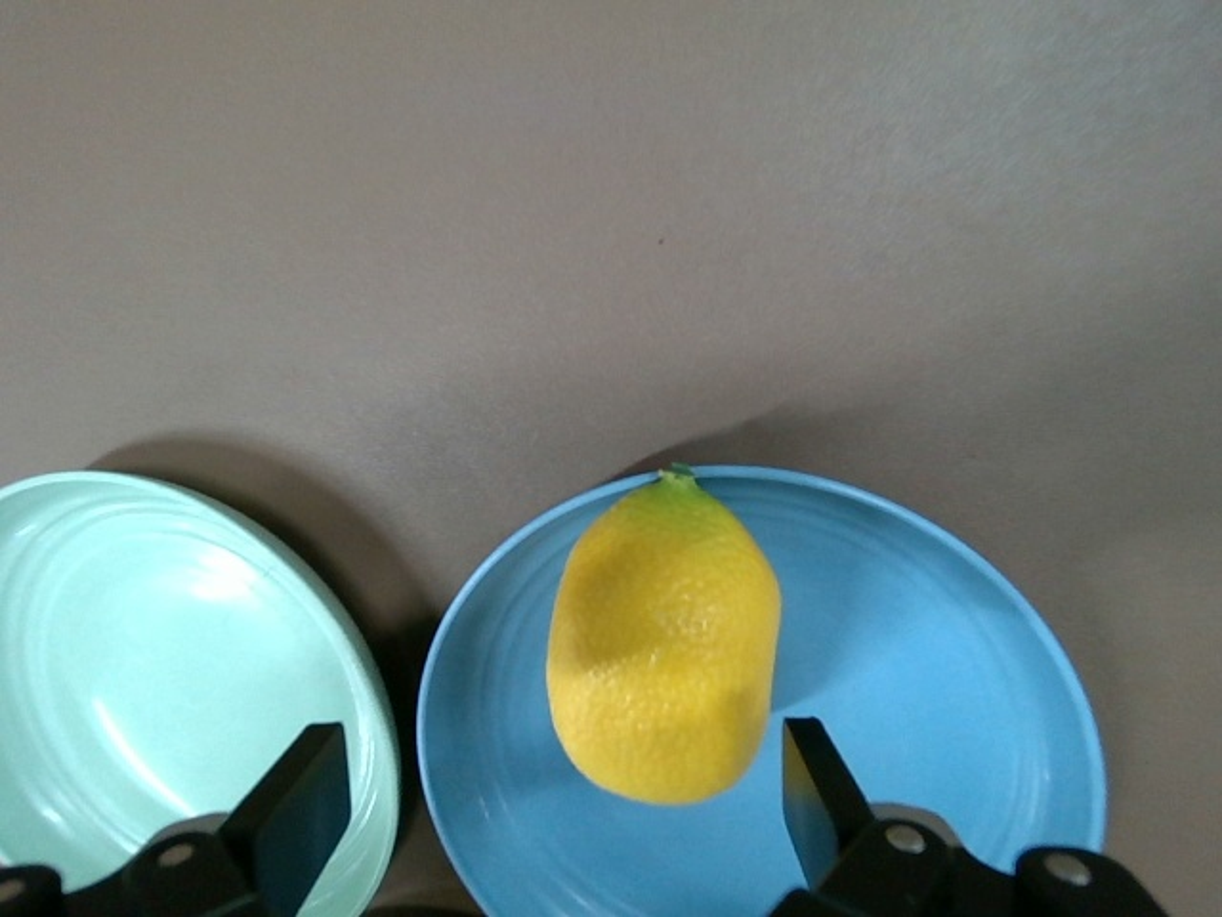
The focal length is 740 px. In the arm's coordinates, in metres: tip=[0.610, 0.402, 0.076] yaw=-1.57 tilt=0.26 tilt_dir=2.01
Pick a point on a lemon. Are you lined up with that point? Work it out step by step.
Lemon: at (669, 600)
Spot straight below the gripper: (583, 698)
Offset right in the picture ≈ 0.020 m
Offset up in the picture ≈ 0.025 m
Picture right, in the arm's axes = (cos(yaw), sin(yaw)) = (cos(-1.57), sin(-1.57)) = (0.001, -1.000)
Picture up, in the arm's axes = (-sin(yaw), cos(yaw)) = (1.000, 0.001)
Move = offset right · picture right + offset up · picture up = 0.020 · (0.001, -1.000) + 0.025 · (1.000, 0.001) = (0.025, -0.020) m
Goal = tip + move = (0.610, 0.402) + (0.025, -0.020) = (0.635, 0.382) m
Length of the move = √(0.025² + (-0.020)²) = 0.032 m
Lined up (within 0.02 m)? 0.032 ≥ 0.02, so no
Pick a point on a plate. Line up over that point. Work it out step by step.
Plate: at (940, 682)
Spot straight below the gripper: (583, 698)
Offset right in the picture ≈ 0.090 m
Offset up in the picture ≈ -0.013 m (measured in the arm's xy plane; from this camera angle, the point appears above the landing spot)
Picture right, in the arm's axes = (cos(yaw), sin(yaw)) = (cos(-1.57), sin(-1.57)) = (0.001, -1.000)
Picture up, in the arm's axes = (-sin(yaw), cos(yaw)) = (1.000, 0.001)
Move = offset right · picture right + offset up · picture up = 0.090 · (0.001, -1.000) + (-0.013) · (1.000, 0.001) = (-0.013, -0.090) m
Goal = tip + move = (0.610, 0.402) + (-0.013, -0.090) = (0.597, 0.312) m
Length of the move = √((-0.013)² + (-0.090)²) = 0.091 m
Lined up before moving (within 0.02 m)? 0.091 ≥ 0.02, so no
